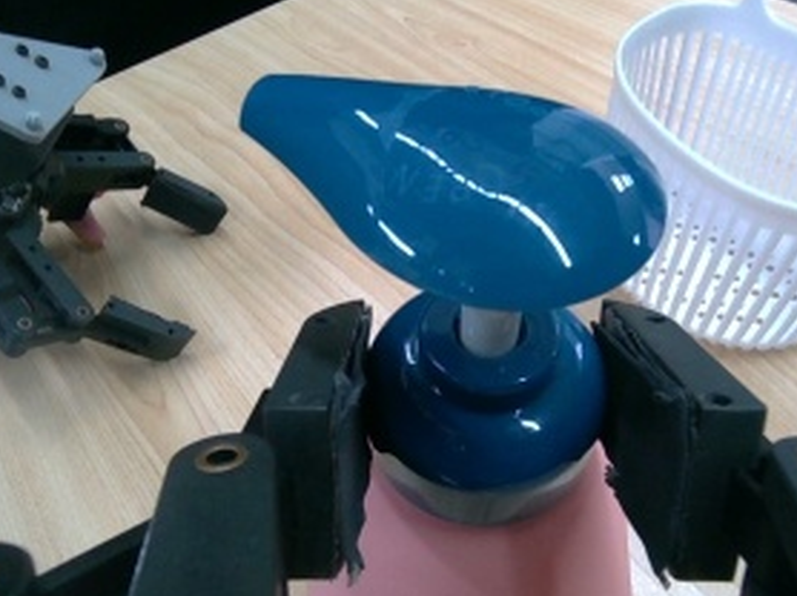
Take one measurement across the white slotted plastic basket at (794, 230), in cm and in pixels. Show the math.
Physical size ~ 12.8 cm
Opposite edges: (794, 30), (794, 342)
Apparent size = 342 - 30 = 312 px
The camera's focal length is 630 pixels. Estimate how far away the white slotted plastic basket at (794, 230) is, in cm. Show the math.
Distance = focal length * physical size / apparent size = 630 * 12.8 / 312 = 25.8 cm
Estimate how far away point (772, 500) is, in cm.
6.5
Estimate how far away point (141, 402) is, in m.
0.28
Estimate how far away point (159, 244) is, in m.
0.34
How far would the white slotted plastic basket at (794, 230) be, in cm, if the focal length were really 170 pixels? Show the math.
Distance = focal length * physical size / apparent size = 170 * 12.8 / 312 = 7.0 cm
